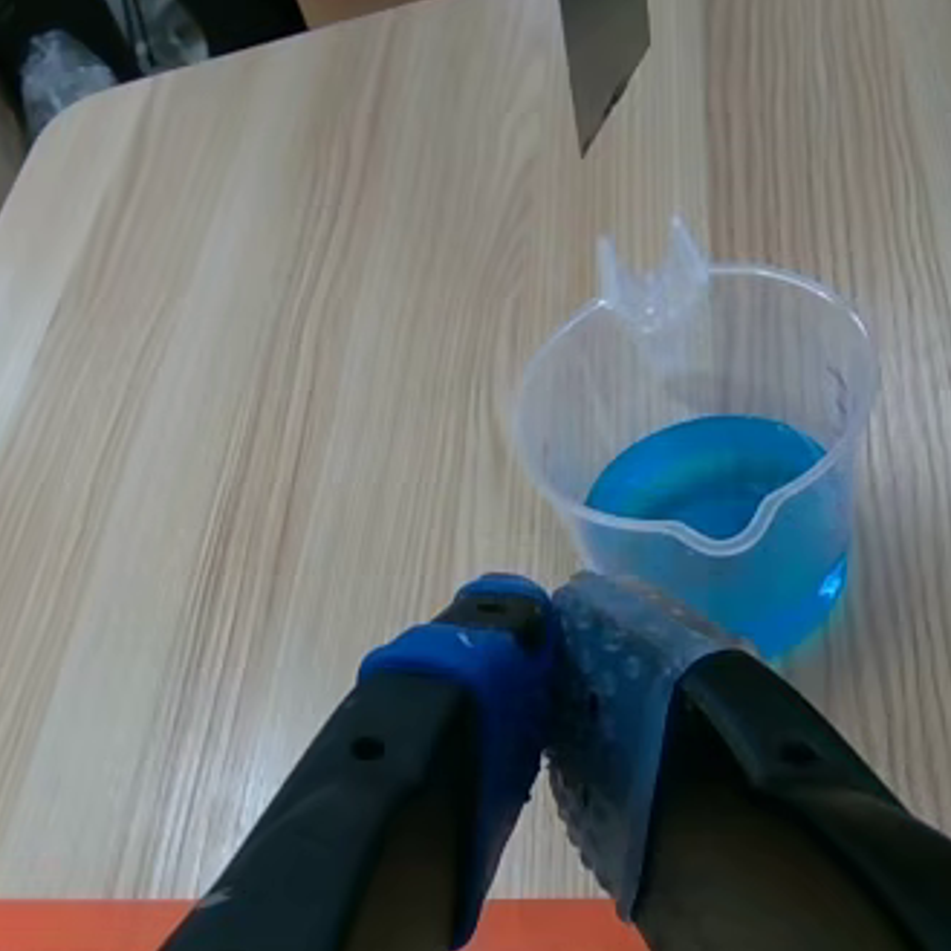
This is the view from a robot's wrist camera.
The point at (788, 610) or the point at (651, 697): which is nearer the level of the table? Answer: the point at (788, 610)
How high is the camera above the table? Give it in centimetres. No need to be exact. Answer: 30 centimeters
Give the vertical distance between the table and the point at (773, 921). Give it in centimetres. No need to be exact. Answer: 21 centimeters
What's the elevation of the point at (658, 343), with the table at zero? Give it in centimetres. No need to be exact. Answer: 7 centimeters
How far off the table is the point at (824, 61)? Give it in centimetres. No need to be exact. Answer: 0 centimeters
